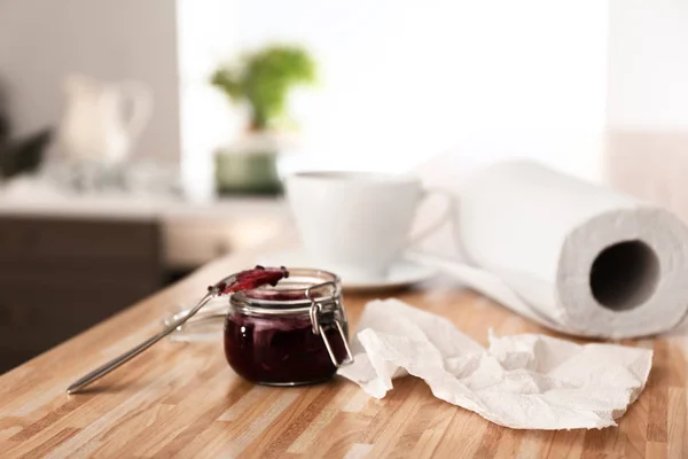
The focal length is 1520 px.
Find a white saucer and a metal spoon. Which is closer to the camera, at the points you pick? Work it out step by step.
White saucer: pixel (358, 285), depth ≈ 119.1 cm
Metal spoon: pixel (170, 328), depth ≈ 97.2 cm
Comparison: 97.2 < 119.1
Closer to the camera: metal spoon
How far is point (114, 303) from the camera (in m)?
2.451
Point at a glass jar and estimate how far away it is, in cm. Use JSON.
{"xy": [288, 331], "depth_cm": 94.9}
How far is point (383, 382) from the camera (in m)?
0.944
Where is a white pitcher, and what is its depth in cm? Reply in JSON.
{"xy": [102, 118], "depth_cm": 275.6}
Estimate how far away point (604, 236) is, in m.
1.065
